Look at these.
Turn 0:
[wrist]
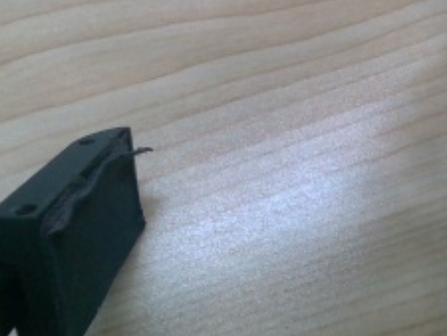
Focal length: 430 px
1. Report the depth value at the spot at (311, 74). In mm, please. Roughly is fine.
It's 129 mm away.
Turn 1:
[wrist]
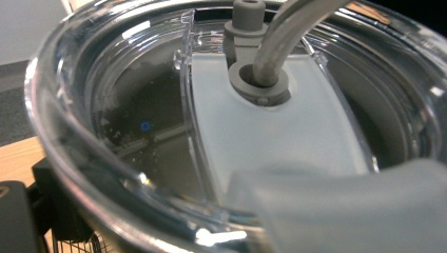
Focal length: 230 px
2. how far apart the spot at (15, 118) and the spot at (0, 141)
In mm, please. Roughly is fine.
About 139 mm, straight-line.
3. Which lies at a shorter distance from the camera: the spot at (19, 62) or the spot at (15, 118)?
That would be the spot at (15, 118).
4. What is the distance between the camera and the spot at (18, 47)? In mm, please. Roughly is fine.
It's 1290 mm away.
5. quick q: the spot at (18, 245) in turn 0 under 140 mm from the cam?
Yes.
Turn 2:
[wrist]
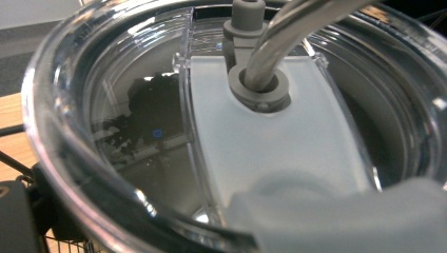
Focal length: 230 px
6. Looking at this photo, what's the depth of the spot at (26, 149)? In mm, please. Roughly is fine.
That's 230 mm.
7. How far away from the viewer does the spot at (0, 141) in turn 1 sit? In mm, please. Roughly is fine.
About 1045 mm.
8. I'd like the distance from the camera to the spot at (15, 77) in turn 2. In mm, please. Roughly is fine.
Maybe 1130 mm.
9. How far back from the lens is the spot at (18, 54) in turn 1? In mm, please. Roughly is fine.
Estimated at 1309 mm.
